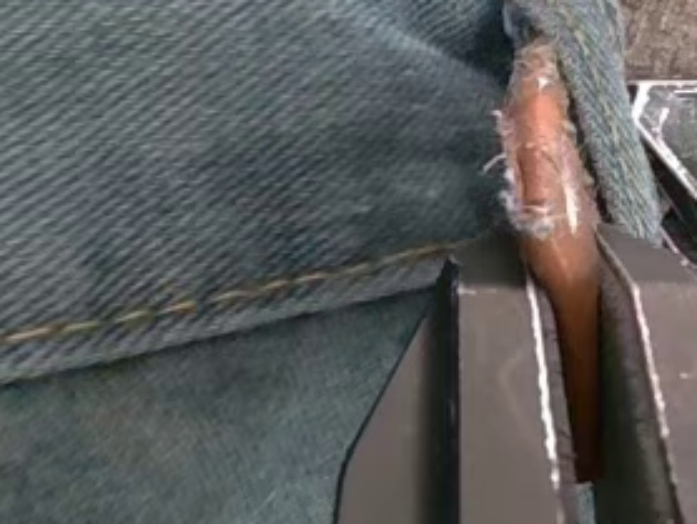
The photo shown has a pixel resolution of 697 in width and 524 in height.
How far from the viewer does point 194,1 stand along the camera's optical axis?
108 millimetres

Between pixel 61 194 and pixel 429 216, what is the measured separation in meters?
0.043

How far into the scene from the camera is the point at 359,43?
0.113 meters

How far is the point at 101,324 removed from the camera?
10.5 cm

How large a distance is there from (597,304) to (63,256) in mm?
53

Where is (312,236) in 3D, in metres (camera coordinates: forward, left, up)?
(0.115, 0.004, 0.003)

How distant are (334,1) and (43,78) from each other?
32 millimetres

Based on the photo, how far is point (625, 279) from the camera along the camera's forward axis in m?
0.077

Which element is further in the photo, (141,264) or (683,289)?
(141,264)

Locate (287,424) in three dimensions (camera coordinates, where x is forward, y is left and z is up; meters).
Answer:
(0.118, 0.007, -0.019)

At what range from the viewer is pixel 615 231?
0.086m

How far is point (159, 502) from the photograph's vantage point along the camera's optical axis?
0.109 meters

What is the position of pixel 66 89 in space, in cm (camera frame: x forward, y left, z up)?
(10.4, 2.8, 1.8)

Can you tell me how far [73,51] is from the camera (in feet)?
0.343

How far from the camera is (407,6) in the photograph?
4.61 inches

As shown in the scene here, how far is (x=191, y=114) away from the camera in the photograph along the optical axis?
108mm

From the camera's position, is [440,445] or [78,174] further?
[78,174]

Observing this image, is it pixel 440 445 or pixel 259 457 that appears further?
pixel 259 457

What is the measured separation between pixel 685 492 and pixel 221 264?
6.2 centimetres
